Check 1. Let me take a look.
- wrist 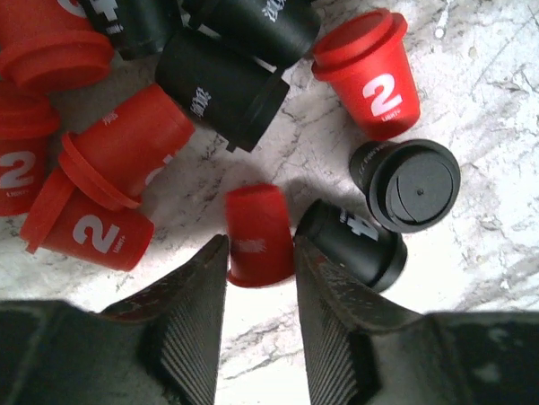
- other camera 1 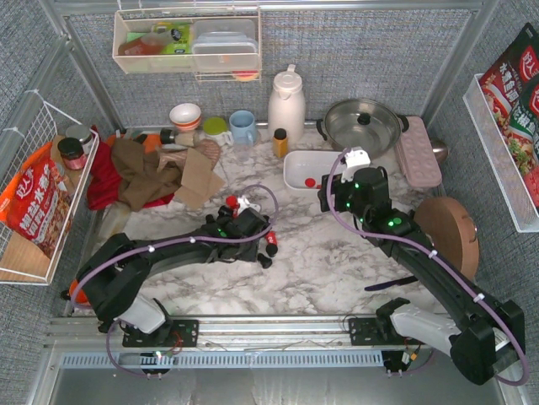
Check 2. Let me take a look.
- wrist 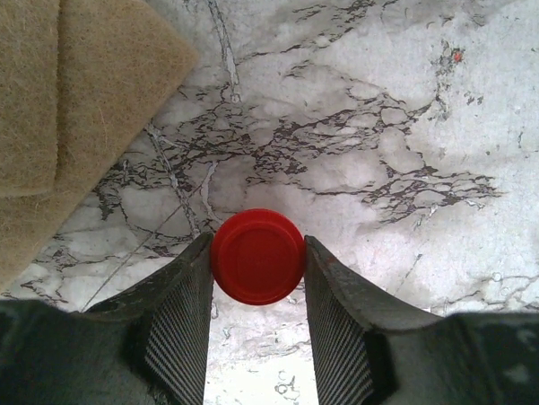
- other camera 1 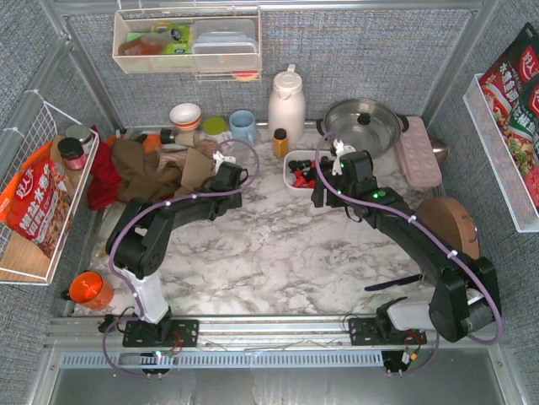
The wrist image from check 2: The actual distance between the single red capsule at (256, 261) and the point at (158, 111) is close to 8.5 cm.
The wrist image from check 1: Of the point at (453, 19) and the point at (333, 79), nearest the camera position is the point at (333, 79).
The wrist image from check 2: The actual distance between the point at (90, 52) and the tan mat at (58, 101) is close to 2.4 cm.
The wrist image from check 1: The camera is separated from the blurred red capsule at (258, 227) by 14.2 cm.
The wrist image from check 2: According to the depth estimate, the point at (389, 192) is 17.0 cm from the camera.
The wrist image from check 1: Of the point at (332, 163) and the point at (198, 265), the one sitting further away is the point at (332, 163).
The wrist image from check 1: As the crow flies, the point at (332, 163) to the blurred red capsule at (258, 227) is 4.9 cm.
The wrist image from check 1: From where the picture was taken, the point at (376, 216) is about 13.5 cm away.
